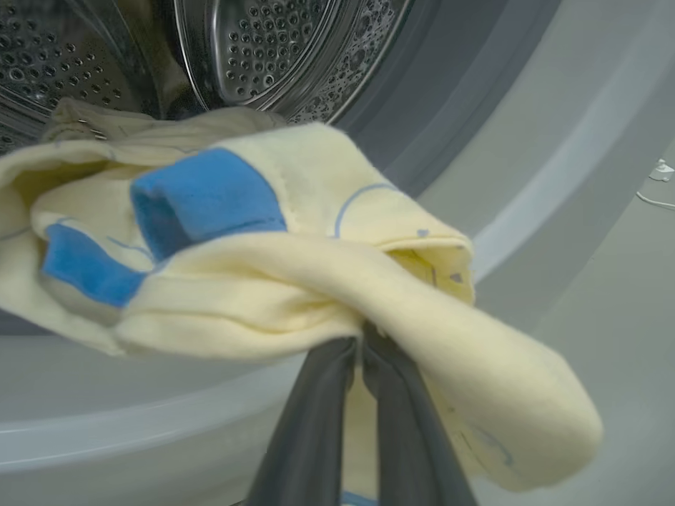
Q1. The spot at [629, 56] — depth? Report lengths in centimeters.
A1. 14.4 centimetres

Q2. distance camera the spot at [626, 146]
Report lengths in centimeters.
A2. 16.5 centimetres

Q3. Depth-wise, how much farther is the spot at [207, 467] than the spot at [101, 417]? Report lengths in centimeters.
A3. 5.2 centimetres

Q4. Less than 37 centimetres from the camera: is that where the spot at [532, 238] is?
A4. yes

